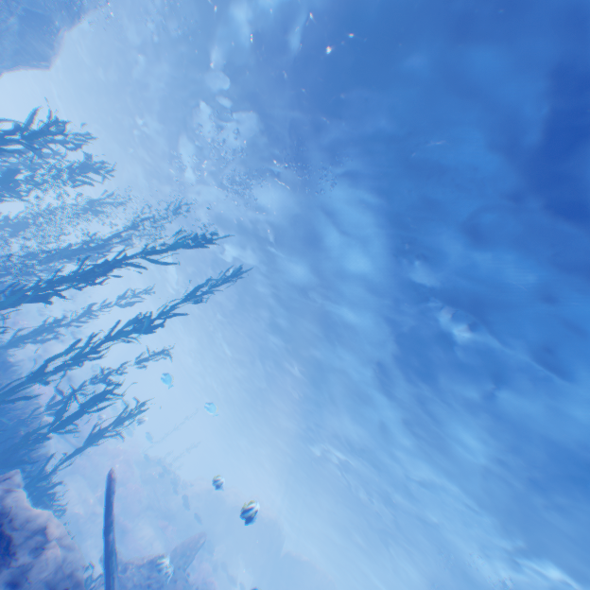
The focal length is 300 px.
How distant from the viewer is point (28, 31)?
403 inches

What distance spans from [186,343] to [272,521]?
22356 millimetres

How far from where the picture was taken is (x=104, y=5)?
10808 millimetres

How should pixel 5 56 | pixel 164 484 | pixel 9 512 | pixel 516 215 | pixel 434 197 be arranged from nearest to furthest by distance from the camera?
pixel 9 512, pixel 516 215, pixel 434 197, pixel 5 56, pixel 164 484

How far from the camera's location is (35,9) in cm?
994

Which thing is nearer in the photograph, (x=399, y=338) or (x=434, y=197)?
(x=434, y=197)

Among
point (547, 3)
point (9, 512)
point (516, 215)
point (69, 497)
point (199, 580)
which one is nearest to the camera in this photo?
point (9, 512)

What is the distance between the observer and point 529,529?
39.1 feet

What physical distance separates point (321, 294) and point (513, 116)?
31.3ft

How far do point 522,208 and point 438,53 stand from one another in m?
4.28

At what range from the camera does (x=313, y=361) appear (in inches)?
713

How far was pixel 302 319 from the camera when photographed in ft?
55.5

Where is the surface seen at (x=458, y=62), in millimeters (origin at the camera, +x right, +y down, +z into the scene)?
(3831, -5454, 7157)

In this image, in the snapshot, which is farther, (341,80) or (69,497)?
(69,497)

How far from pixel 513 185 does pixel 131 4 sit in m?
19.7

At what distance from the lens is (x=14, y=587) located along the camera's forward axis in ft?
14.1

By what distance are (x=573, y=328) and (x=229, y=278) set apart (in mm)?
9729

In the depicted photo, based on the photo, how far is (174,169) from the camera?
20.0 m

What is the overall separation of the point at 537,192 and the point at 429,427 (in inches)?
409

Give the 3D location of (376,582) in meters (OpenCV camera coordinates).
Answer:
(7.52, 26.51, 27.72)

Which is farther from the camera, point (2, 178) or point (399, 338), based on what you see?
point (399, 338)

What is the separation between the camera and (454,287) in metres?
9.68

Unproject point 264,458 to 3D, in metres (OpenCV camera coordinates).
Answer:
(-3.78, 20.03, 37.02)
